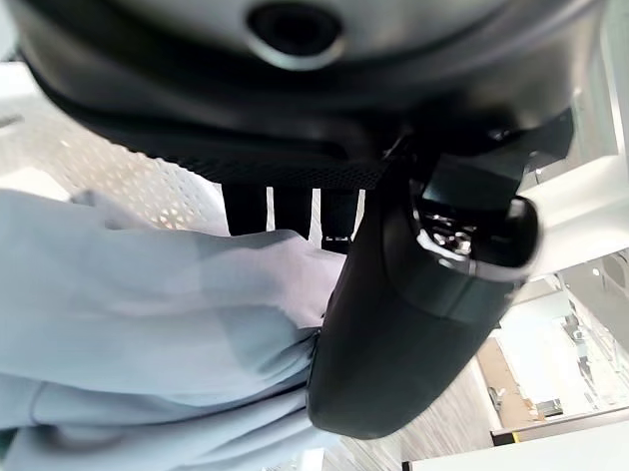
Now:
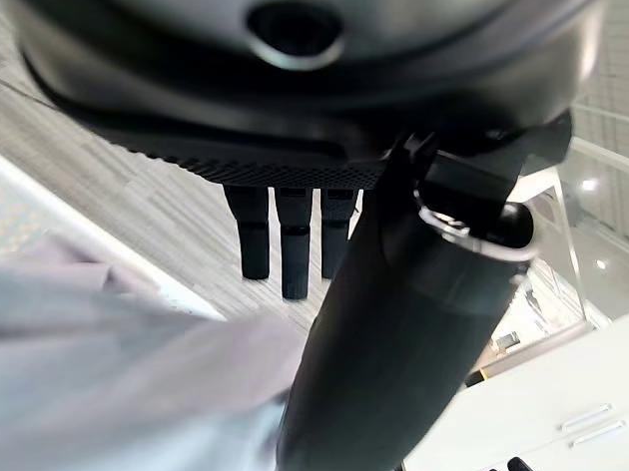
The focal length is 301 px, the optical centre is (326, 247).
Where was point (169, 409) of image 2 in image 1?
hidden
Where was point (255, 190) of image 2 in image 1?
on the gripper
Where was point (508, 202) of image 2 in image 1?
on the gripper
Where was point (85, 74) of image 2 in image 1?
on the gripper
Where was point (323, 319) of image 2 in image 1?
on the gripper
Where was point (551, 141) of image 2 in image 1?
on the gripper
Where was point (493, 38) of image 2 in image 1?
on the gripper
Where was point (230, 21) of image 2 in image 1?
on the gripper
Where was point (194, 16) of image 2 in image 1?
on the gripper
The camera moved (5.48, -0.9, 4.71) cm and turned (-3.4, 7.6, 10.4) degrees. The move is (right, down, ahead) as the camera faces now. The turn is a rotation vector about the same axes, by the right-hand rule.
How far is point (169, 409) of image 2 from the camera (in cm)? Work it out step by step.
In image 1: hidden, so can't triangulate
Depth ≈ 15.8 cm
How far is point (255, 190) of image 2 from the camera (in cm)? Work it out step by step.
In image 1: it moves with the camera, so can't triangulate
Depth ≈ 13.3 cm
